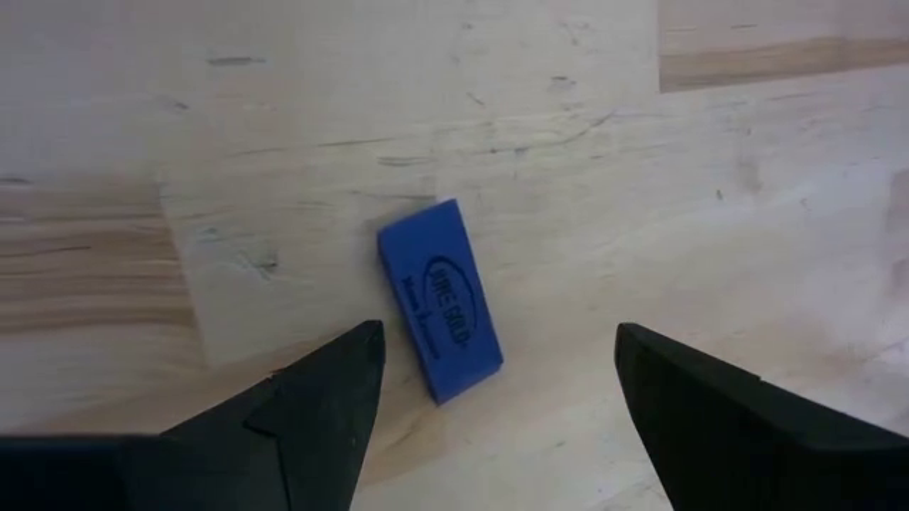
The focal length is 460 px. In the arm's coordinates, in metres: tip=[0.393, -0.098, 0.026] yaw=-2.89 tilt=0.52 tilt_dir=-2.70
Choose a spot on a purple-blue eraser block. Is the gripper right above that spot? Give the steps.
Purple-blue eraser block: pixel (423, 246)
Spot straight below the gripper: (480, 328)
Offset right in the picture: about -0.015 m
Offset up in the picture: about 0.022 m
Picture right, in the arm's axes = (cos(yaw), sin(yaw)) = (cos(-2.89), sin(-2.89)) = (-0.969, -0.249)
Picture up, in the arm's axes = (-sin(yaw), cos(yaw)) = (0.249, -0.969)
Move = offset right * picture right + offset up * picture up = -0.015 * (-0.969, -0.249) + 0.022 * (0.249, -0.969) = (0.020, -0.018) m
Target = tip + move = (0.393, -0.098) + (0.020, -0.018) = (0.413, -0.116) m
Distance to move = sqrt(0.020^2 + (-0.018)^2) = 0.027 m
Lined up (within 0.02 m)? 0.027 >= 0.02, so no
